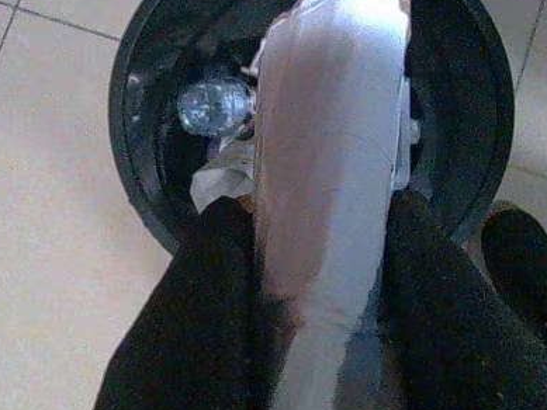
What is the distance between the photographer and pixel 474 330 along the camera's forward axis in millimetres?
64

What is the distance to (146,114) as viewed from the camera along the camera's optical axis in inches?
15.30

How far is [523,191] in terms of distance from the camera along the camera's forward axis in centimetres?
59.4

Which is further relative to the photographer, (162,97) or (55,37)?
(55,37)

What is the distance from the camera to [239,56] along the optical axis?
1.609 ft

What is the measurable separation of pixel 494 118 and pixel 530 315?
27.7 centimetres

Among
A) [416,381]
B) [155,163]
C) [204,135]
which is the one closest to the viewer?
[416,381]

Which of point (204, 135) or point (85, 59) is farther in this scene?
point (85, 59)

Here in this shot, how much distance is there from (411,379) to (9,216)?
2.006ft

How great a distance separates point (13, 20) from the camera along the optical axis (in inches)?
23.94

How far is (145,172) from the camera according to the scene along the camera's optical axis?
36.8 cm

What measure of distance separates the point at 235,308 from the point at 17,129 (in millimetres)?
606

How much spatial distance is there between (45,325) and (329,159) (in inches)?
23.26

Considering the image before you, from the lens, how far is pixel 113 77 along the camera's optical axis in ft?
1.139

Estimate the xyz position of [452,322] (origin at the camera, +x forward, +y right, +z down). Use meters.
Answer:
(0.065, 0.020, 0.013)

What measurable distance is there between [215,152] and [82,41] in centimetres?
26.6

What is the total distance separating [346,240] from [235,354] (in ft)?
0.063

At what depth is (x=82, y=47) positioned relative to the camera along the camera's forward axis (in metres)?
0.605

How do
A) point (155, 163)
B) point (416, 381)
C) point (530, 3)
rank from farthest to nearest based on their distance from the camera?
point (530, 3)
point (155, 163)
point (416, 381)

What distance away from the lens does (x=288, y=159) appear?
0.076m

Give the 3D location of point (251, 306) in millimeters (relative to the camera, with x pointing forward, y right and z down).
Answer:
(76, -3, 13)

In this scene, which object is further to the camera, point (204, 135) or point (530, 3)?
point (530, 3)

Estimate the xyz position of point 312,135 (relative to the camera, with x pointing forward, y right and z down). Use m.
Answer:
(0.074, 0.005, -0.009)
